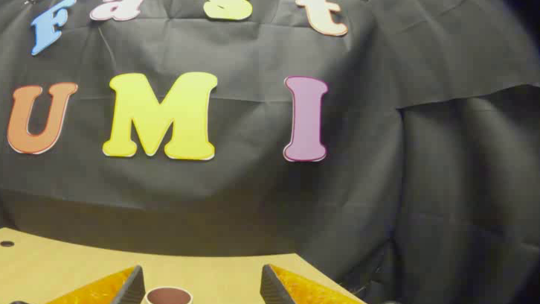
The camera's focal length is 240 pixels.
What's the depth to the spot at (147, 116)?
64.4 cm
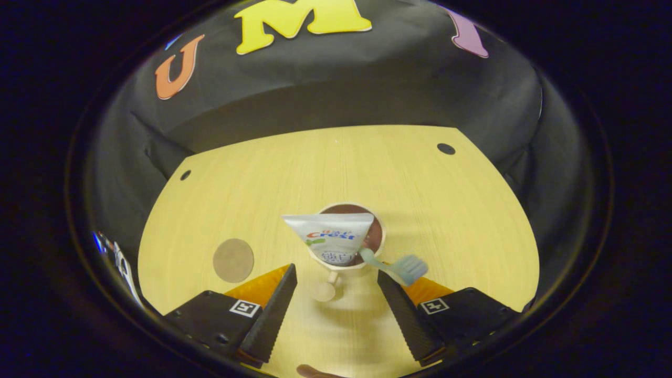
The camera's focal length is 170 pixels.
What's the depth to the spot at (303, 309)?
18.1 cm
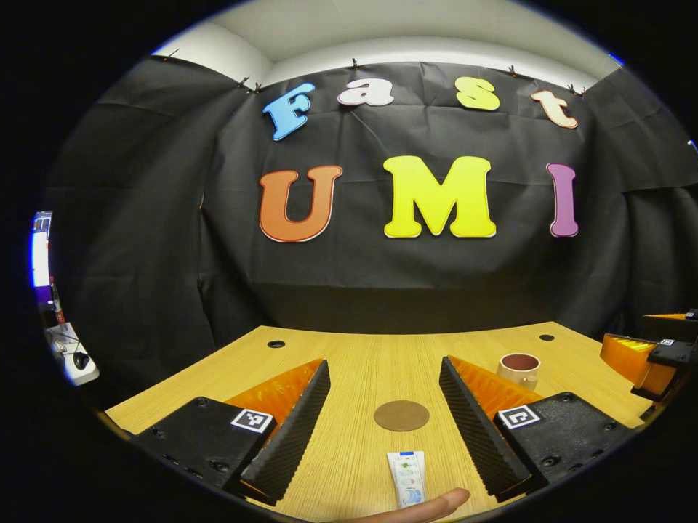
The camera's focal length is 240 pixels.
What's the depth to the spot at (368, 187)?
68.3 cm
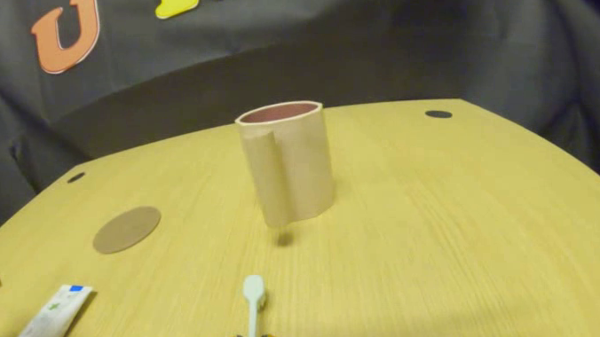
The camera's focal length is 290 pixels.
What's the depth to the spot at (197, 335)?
14.7 cm
